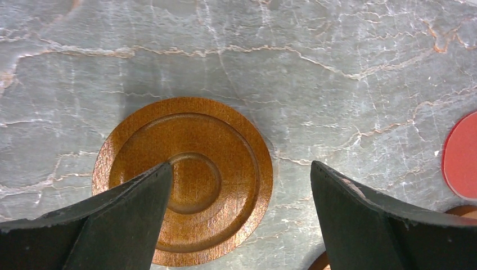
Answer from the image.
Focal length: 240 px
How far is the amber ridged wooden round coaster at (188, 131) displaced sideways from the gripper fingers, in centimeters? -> Left by 3 cm
